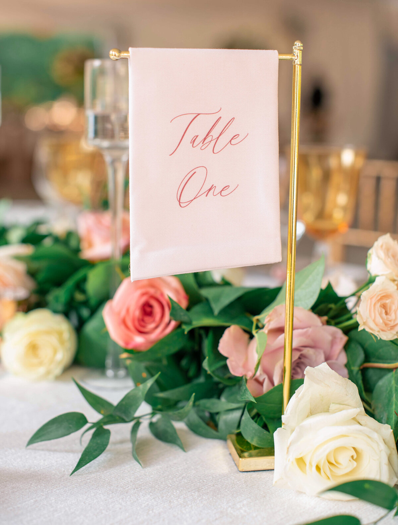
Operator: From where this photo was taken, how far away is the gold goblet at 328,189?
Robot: Around 79.8cm
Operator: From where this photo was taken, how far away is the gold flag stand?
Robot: Around 54.4cm
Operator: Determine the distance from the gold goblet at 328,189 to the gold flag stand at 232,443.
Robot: Around 34.7cm
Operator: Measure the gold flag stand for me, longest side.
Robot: Around 28.5cm
